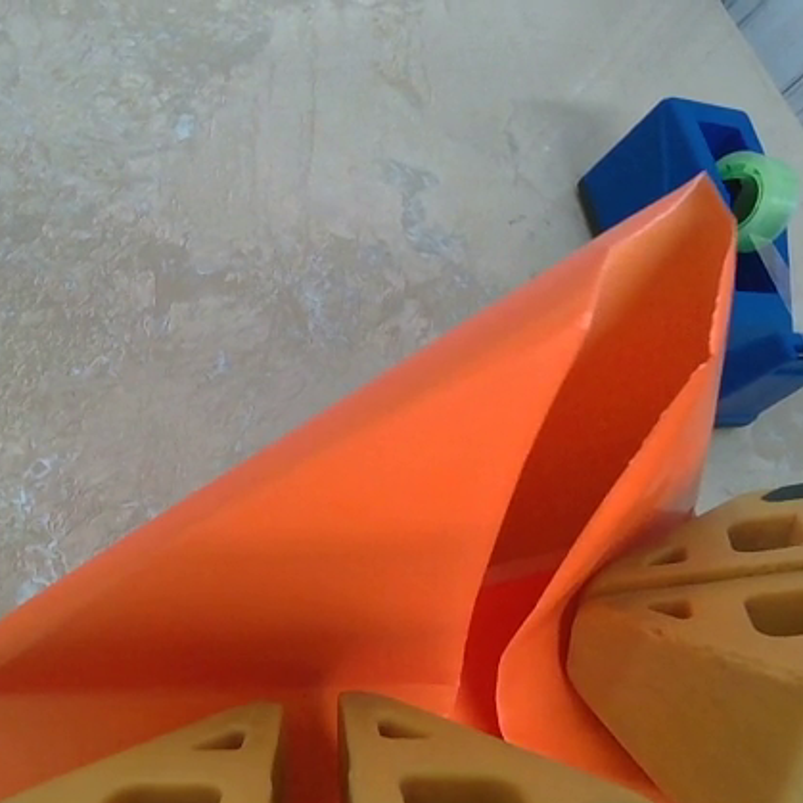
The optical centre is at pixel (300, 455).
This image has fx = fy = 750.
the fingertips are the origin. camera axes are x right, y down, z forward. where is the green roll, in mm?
215, -161, 250

